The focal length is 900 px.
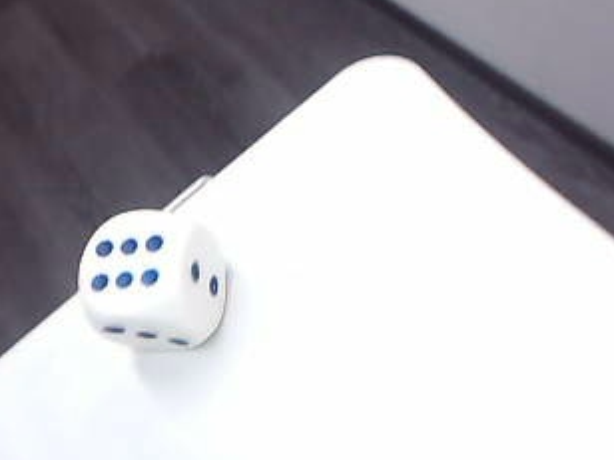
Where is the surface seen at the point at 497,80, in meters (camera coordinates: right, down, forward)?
(0.331, -0.261, 1.587)

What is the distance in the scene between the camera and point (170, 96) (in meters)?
1.959

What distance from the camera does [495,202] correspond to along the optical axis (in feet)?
2.174

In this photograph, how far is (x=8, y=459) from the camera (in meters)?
0.683

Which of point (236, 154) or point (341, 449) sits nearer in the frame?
point (341, 449)

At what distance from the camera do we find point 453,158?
0.695 meters

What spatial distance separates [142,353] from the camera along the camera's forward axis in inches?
27.24

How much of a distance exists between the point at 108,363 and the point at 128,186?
3.926 ft

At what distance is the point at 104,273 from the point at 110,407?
0.108 metres

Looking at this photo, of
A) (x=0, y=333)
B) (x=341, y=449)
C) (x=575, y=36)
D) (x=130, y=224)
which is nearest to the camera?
(x=341, y=449)

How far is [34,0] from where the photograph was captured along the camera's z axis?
92.05 inches

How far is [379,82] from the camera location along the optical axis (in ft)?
2.498

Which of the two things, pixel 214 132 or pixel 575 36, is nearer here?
pixel 575 36

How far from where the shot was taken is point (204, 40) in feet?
6.616

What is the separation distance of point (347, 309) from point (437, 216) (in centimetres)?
9.6

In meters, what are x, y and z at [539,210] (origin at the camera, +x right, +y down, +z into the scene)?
(0.162, -0.015, 0.648)

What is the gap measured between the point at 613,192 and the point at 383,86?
2.611ft
